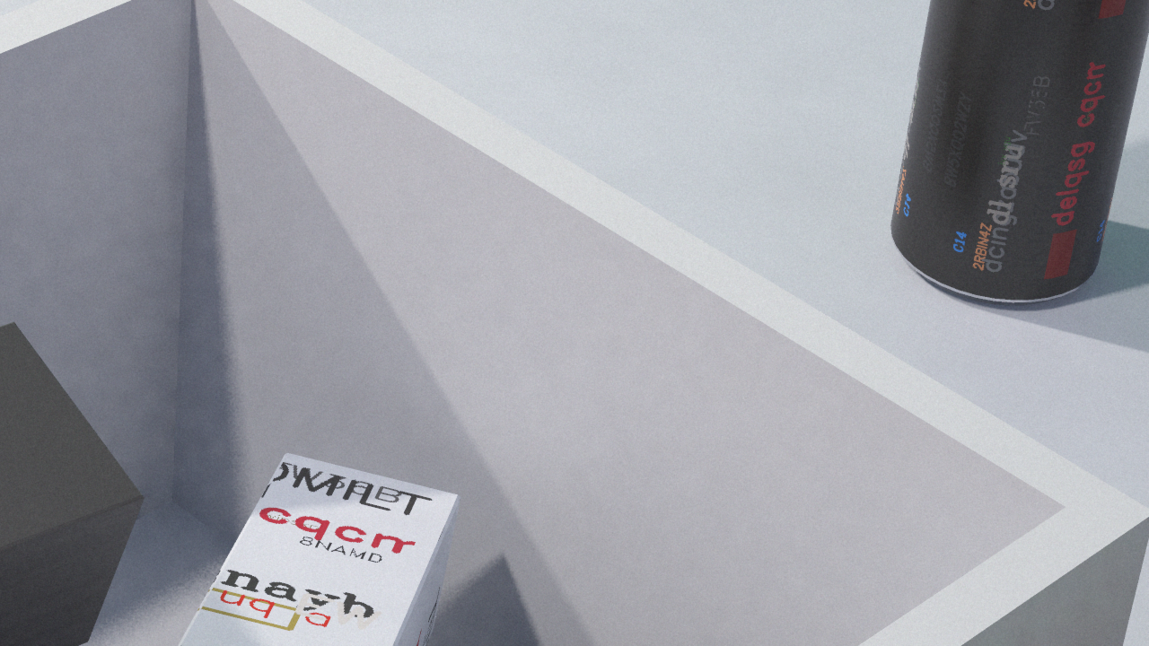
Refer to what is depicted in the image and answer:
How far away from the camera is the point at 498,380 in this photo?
33.96 inches

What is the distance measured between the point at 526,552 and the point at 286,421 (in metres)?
0.087

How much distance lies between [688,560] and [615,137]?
34.5cm

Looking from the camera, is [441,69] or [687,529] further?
[441,69]

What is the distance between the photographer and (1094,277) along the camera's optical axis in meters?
1.123

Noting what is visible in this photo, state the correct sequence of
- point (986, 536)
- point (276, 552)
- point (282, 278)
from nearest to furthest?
1. point (986, 536)
2. point (276, 552)
3. point (282, 278)

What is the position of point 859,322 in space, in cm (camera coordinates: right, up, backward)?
(8.7, 0.0, -109.0)

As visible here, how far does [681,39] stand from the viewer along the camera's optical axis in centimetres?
121.7

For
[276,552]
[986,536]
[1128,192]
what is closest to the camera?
[986,536]

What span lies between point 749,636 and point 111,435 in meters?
0.206

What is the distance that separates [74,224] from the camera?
2.948ft

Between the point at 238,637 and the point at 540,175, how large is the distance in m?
0.131

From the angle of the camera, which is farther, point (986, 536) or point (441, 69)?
point (441, 69)

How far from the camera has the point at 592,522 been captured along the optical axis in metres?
0.858

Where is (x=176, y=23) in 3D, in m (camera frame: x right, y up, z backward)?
(-0.099, 0.075, -0.891)

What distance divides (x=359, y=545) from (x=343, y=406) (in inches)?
3.28

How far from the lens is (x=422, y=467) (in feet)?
2.944

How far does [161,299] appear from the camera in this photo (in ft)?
3.079

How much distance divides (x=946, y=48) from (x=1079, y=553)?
358 millimetres

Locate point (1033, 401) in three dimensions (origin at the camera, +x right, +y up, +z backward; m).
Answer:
(0.137, -0.023, -1.066)

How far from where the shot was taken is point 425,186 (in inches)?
33.63

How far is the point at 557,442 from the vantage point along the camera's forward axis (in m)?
0.855

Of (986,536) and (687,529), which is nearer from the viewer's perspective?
(986,536)
